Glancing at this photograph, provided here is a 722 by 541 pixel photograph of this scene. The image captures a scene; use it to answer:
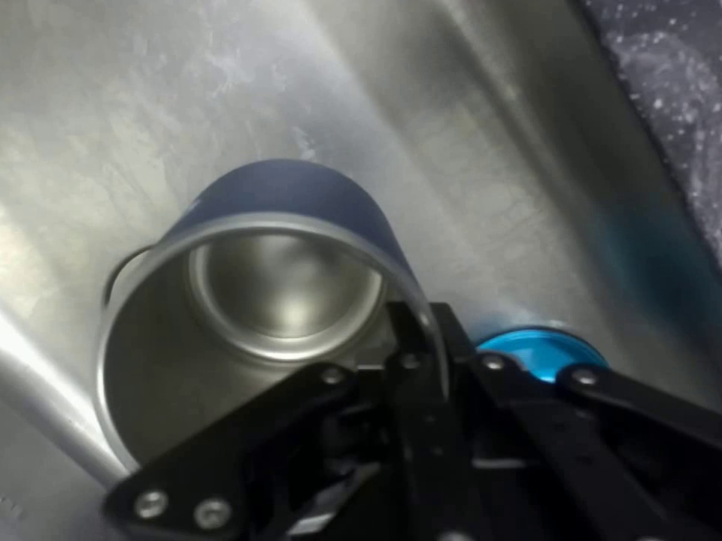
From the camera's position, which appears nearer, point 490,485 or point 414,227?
point 490,485

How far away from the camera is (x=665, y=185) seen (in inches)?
7.39

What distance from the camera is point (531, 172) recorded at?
0.323 meters

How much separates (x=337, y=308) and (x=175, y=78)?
17.4 cm

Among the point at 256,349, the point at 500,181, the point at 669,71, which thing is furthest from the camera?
the point at 500,181

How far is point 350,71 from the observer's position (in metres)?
0.302

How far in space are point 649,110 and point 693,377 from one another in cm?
24.4

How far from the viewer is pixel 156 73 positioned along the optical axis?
0.304 meters

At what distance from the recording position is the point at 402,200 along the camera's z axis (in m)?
0.334

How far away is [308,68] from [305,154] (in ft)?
0.157

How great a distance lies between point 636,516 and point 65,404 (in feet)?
1.371

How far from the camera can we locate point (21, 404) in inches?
15.16

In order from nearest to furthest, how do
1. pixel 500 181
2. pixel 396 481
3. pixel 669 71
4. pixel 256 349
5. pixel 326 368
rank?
pixel 396 481 < pixel 326 368 < pixel 669 71 < pixel 256 349 < pixel 500 181

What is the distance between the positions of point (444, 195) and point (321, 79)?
9.8cm

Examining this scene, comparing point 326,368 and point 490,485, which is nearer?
point 490,485

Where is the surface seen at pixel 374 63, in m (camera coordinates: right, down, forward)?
(0.007, -0.112, 0.301)

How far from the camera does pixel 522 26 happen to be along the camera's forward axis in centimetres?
28.0

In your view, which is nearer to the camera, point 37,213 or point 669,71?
point 669,71

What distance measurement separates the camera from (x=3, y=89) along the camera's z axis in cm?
30.9

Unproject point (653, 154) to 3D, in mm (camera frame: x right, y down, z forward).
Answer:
(93, -37, 183)

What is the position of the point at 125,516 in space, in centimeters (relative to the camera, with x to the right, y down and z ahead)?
(-3.4, 3.6, 7.7)

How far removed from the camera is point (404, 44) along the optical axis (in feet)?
0.971

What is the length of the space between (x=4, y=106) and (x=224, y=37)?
0.140 m
